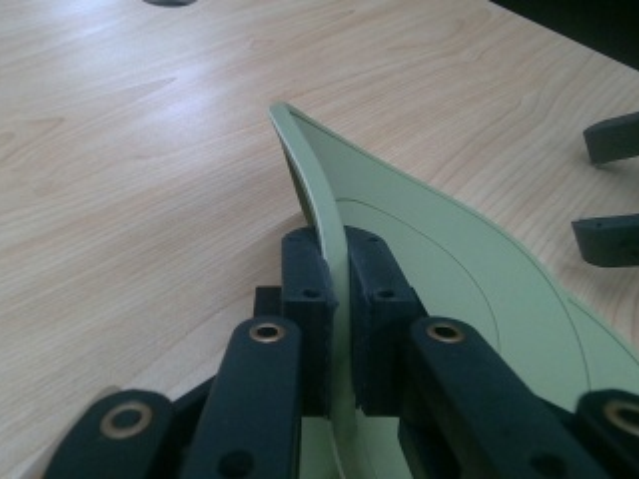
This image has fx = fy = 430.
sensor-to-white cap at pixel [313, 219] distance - Not visible.
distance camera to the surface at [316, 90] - 27.7 centimeters.
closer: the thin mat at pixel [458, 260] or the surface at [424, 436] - The surface at [424, 436].
